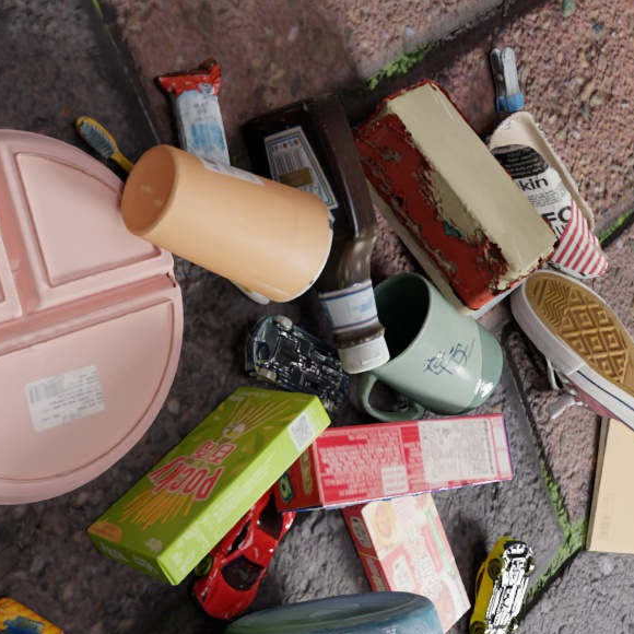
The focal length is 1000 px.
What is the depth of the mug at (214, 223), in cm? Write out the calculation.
Edges: (128, 174), (326, 263)
Actual span: about 14.0 cm
Span in pixels = sqrt((326 - 128)^2 + (263 - 174)^2) = 217 px
Distance = focal length * actual span / span in pixels = 1000 * 14.0 / 217 = 64.5 cm
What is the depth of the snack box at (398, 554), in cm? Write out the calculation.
Edges: (397, 497), (445, 631)
Actual span: about 11.8 cm
Span in pixels = sqrt((445 - 397)^2 + (631 - 497)^2) = 142 px
Distance = focal length * actual span / span in pixels = 1000 * 11.8 / 142 = 83.1 cm
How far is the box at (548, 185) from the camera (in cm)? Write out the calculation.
Edges: (507, 116), (589, 280)
Actual span: about 16.5 cm
Span in pixels = sqrt((589 - 507)^2 + (280 - 116)^2) = 183 px
Distance = focal length * actual span / span in pixels = 1000 * 16.5 / 183 = 90.2 cm
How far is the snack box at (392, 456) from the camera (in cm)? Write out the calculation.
Edges: (274, 488), (510, 450)
Actual span: about 18.2 cm
Span in pixels = sqrt((510 - 274)^2 + (488 - 450)^2) = 239 px
Distance = focal length * actual span / span in pixels = 1000 * 18.2 / 239 = 76.2 cm
